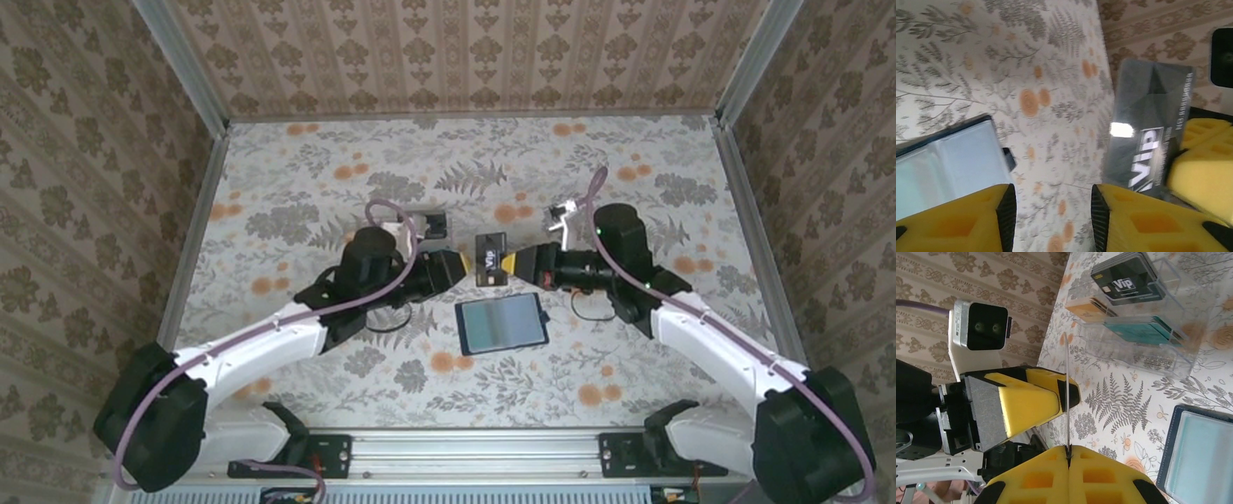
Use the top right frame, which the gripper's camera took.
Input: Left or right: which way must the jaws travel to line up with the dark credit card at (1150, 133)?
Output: right
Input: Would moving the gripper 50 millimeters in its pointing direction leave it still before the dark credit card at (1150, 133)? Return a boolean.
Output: false
